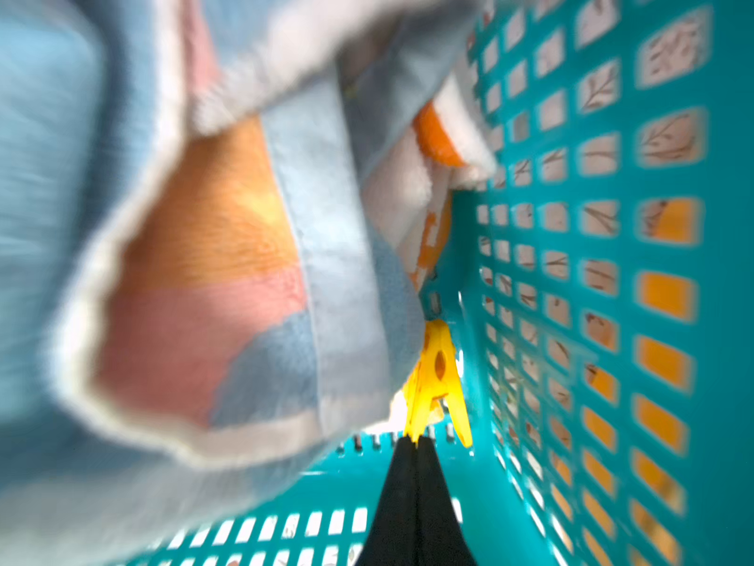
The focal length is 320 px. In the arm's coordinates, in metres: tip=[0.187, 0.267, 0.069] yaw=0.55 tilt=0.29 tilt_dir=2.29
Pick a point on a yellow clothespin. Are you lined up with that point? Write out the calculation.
Yellow clothespin: pixel (432, 384)
Spot straight below the gripper: (420, 400)
Gap right in the image ≈ 0.005 m
Gap up in the image ≈ 0.005 m
Image right, in the arm's axes = (cos(yaw), sin(yaw)) = (cos(0.55), sin(0.55)) = (0.853, 0.523)
Image up, in the arm's axes = (-sin(yaw), cos(yaw)) = (-0.523, 0.853)
Move = gap right * image right + gap up * image up = 0.005 * (0.853, 0.523) + 0.005 * (-0.523, 0.853) = (0.002, 0.007) m
Goal = tip + move = (0.187, 0.267) + (0.002, 0.007) = (0.189, 0.274) m
Length of the move = sqrt(0.002^2 + 0.007^2) = 0.007 m
Lined up (within 0.02 m)? 0.007 < 0.02, so yes
